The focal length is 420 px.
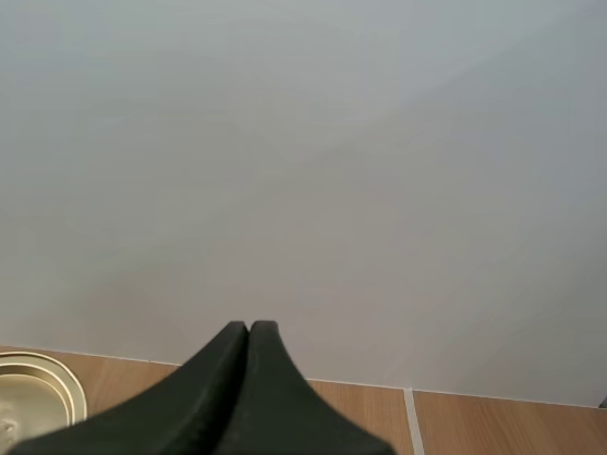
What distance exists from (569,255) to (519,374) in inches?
7.49

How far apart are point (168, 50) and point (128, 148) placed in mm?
104

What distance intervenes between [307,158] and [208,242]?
145mm

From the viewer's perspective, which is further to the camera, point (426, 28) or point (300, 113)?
point (300, 113)

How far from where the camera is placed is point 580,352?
1.674 ft

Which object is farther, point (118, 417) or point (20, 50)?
point (20, 50)

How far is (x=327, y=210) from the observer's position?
42.1cm

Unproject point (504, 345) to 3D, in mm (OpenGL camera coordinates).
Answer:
(242, -143, -511)

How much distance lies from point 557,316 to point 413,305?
0.539ft

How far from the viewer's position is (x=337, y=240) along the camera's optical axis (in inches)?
17.32

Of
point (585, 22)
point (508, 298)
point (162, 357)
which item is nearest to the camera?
point (585, 22)

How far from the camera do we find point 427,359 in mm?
531

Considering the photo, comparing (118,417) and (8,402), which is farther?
(8,402)

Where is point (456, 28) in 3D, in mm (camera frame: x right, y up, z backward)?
(118, 154, -324)

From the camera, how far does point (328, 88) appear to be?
13.98 inches

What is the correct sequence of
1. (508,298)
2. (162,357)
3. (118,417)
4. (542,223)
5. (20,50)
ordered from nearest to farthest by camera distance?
(118,417) → (20,50) → (542,223) → (508,298) → (162,357)

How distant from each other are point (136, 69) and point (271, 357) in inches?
13.27

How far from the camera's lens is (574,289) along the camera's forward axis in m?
0.46

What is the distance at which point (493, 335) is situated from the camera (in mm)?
502

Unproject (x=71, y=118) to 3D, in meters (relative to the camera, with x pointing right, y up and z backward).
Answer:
(-0.214, 0.101, -0.384)

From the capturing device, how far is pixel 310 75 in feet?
1.15

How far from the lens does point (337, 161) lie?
1.284 ft

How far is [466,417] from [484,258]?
0.23 metres
